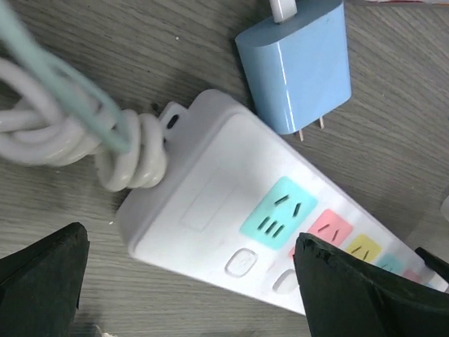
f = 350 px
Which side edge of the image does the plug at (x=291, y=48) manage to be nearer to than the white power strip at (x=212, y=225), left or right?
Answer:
Right.
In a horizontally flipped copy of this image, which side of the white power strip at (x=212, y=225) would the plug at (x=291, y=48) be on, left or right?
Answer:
Left.
